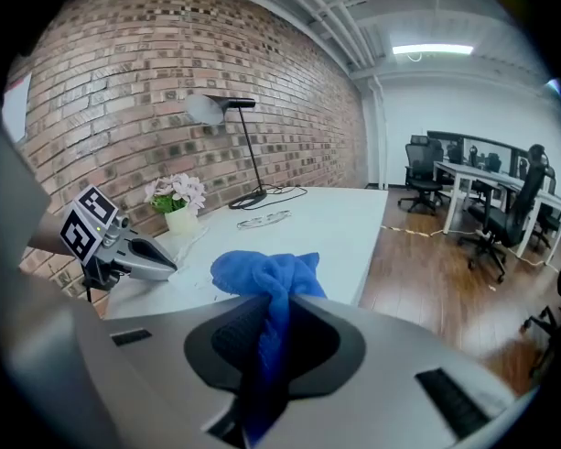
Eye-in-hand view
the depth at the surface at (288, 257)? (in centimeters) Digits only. 11.7
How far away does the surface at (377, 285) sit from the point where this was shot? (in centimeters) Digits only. 89.6
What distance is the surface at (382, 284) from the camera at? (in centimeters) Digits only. 88.8
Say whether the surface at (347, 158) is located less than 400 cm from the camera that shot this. yep
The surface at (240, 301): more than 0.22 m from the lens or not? nope
